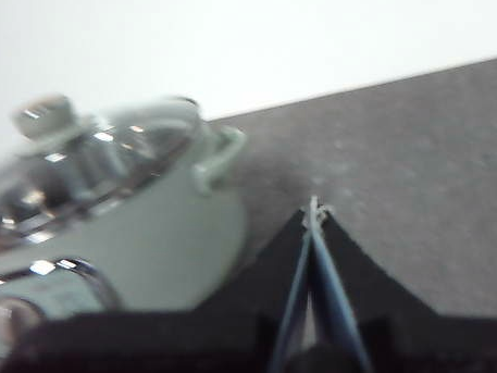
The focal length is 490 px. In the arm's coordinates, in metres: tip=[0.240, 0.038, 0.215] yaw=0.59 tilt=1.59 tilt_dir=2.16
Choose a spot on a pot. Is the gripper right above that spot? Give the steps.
Pot: pixel (124, 236)
Where the gripper would land: below the image
Error right in the image ≈ -0.163 m
Error up in the image ≈ 0.185 m
Image right, in the arm's axes = (cos(yaw), sin(yaw)) = (cos(0.59), sin(0.59)) = (0.831, 0.556)
Image up, in the arm's axes = (-sin(yaw), cos(yaw)) = (-0.556, 0.831)
Move = error right × image right + error up × image up = -0.163 × (0.831, 0.556) + 0.185 × (-0.556, 0.831) = (-0.238, 0.063) m
Target = tip + move = (0.240, 0.038) + (-0.238, 0.063) = (0.002, 0.101) m
Length of the move = √((-0.238)² + 0.063²) = 0.246 m
Lined up (within 0.02 m)? 0.246 ≥ 0.02, so no
